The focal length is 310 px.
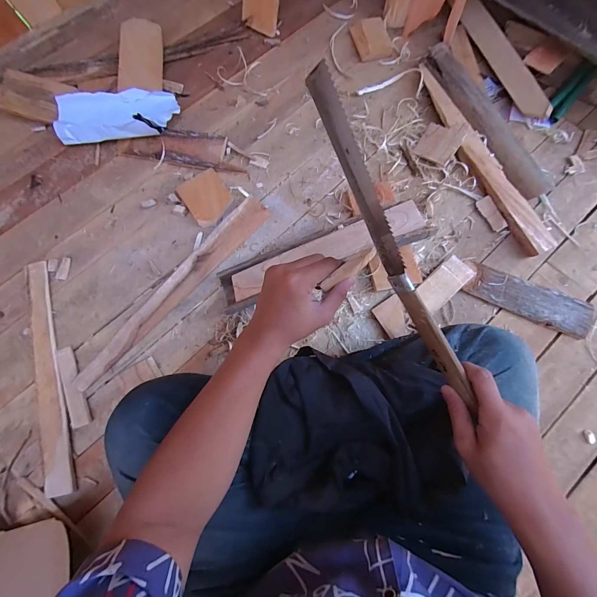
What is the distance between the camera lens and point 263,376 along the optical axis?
13.27 inches

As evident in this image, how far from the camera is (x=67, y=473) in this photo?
0.555 m

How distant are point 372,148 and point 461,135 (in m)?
0.194

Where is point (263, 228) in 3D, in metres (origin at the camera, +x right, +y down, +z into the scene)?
(-0.077, -0.152, 0.671)

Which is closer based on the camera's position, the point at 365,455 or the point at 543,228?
the point at 365,455

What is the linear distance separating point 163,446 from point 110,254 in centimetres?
49.2

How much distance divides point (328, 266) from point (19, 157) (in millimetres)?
814

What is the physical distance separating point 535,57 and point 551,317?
0.601 meters

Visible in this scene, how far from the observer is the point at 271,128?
737mm

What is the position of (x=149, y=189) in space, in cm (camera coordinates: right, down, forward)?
(-33.5, -24.5, 69.5)

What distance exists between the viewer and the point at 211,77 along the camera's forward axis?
2.471 ft

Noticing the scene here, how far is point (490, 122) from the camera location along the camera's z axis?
2.277ft

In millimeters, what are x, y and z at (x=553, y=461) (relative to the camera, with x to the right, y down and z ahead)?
(464, 296, 563)

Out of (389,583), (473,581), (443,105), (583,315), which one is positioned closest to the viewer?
(389,583)

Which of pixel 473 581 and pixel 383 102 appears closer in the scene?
pixel 473 581

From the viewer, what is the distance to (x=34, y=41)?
28.97 inches

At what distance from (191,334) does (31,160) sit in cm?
55.4

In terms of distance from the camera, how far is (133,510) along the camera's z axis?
0.963 feet

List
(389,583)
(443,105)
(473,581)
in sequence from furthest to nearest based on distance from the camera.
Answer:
(443,105) > (473,581) > (389,583)

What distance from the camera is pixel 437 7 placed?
73.7cm

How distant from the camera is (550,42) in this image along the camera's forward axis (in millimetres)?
736

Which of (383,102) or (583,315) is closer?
(583,315)

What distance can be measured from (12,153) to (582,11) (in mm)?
1367
